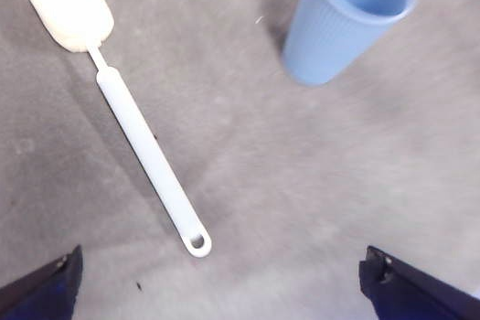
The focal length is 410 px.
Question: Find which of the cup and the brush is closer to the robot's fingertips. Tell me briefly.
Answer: Closer one's the brush.

